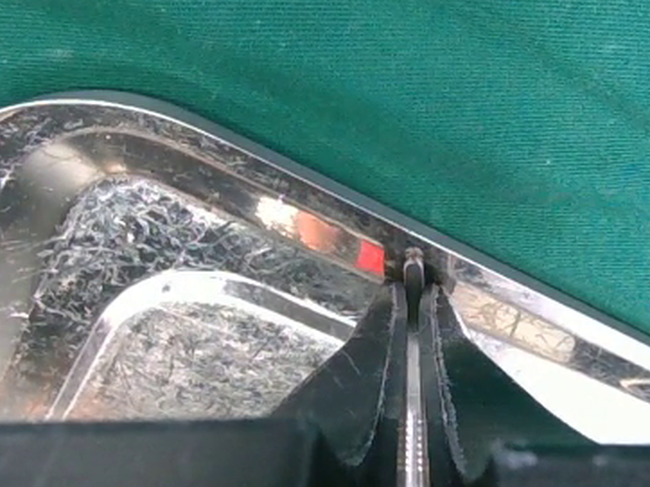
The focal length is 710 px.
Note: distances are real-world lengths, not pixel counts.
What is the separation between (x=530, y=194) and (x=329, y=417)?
0.066 metres

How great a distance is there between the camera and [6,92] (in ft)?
0.404

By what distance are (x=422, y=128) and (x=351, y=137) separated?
13 millimetres

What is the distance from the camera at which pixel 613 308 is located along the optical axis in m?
0.144

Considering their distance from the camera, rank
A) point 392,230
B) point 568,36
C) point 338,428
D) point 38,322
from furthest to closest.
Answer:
point 38,322 → point 392,230 → point 568,36 → point 338,428

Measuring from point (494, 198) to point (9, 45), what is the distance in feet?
0.279

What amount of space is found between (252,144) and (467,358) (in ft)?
0.173

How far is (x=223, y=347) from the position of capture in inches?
6.15

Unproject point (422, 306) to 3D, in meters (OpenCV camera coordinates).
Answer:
(0.018, 0.011, 0.127)

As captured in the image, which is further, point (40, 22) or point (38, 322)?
point (38, 322)

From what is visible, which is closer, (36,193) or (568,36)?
(568,36)

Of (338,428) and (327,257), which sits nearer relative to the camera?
(338,428)

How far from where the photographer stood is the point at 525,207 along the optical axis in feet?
0.424

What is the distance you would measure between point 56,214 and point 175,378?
4.5cm

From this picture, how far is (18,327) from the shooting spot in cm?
15.7

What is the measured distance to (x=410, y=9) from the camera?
0.354ft

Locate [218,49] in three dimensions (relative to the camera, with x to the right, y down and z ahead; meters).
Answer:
(-0.017, -0.031, 0.115)

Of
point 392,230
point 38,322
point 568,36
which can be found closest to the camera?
point 568,36

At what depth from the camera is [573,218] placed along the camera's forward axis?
13.0cm

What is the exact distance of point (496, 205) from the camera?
0.425 ft

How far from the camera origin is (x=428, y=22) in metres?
0.109

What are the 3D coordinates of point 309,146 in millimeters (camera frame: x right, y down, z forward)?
(-2, -17, 125)

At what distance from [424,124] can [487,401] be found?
2.12 inches
